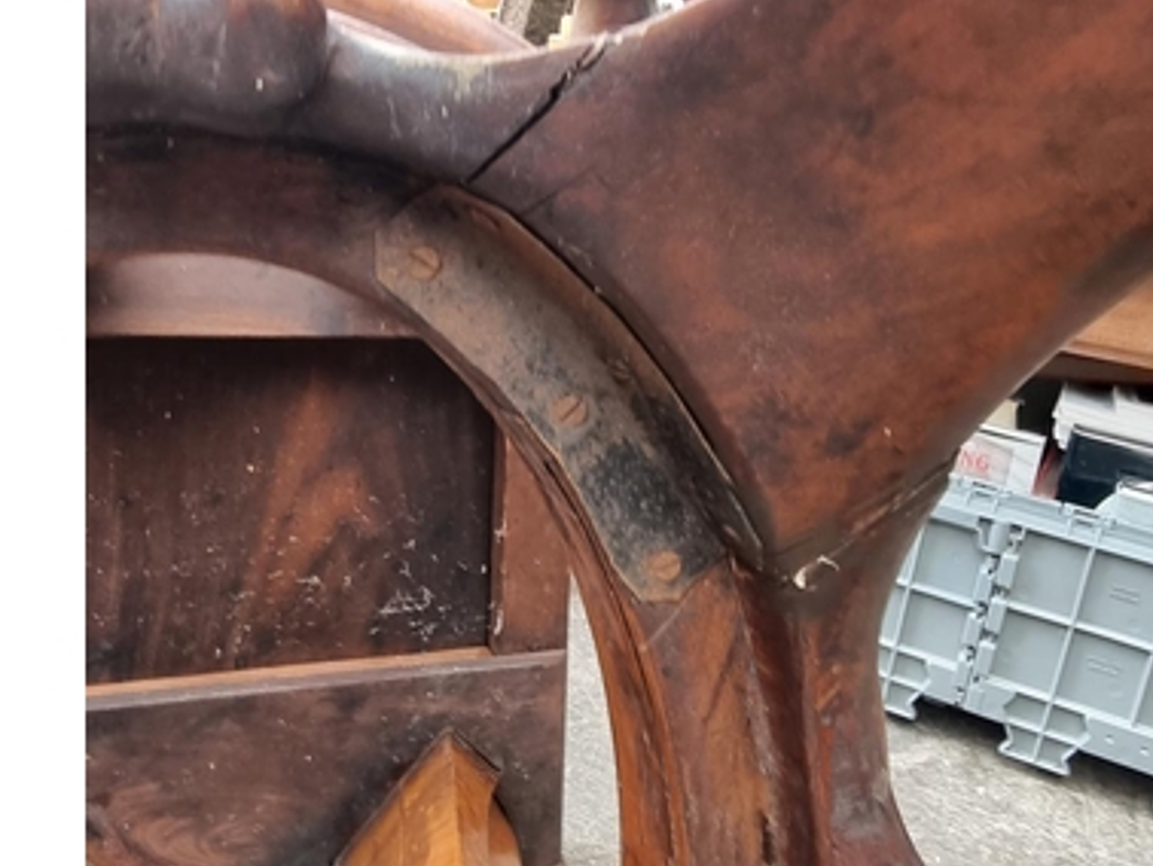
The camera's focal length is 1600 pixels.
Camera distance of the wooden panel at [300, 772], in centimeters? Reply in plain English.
The wooden panel at [300, 772] appears at a camera distance of 113.8 centimeters.

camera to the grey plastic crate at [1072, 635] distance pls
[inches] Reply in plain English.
The camera sees the grey plastic crate at [1072, 635] at a depth of 60.8 inches.

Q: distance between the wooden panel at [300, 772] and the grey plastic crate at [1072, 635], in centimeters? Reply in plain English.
The 3D distance between the wooden panel at [300, 772] and the grey plastic crate at [1072, 635] comes to 77.0 centimeters.

